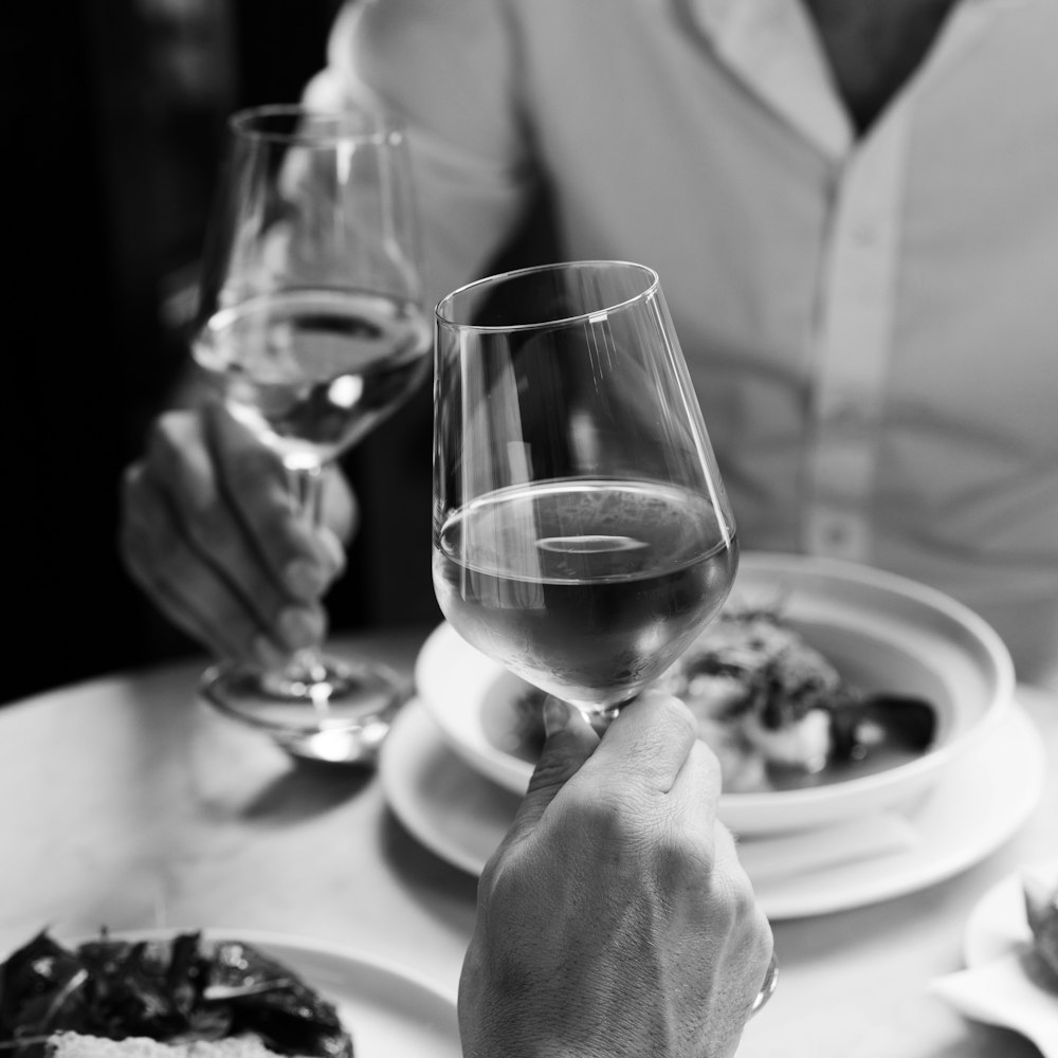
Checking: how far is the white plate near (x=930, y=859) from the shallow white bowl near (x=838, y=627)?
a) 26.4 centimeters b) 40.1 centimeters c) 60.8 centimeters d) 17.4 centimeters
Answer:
d
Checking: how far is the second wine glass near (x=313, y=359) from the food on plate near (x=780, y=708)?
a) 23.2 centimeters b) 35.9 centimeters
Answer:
a
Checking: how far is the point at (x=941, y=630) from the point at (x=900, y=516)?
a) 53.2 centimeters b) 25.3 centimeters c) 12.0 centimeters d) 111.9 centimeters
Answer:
b
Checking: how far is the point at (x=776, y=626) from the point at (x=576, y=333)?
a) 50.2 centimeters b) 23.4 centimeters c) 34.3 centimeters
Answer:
c
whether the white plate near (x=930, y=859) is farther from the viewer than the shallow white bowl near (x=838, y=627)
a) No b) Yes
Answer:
a
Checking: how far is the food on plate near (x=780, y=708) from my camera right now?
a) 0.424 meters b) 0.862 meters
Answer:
b
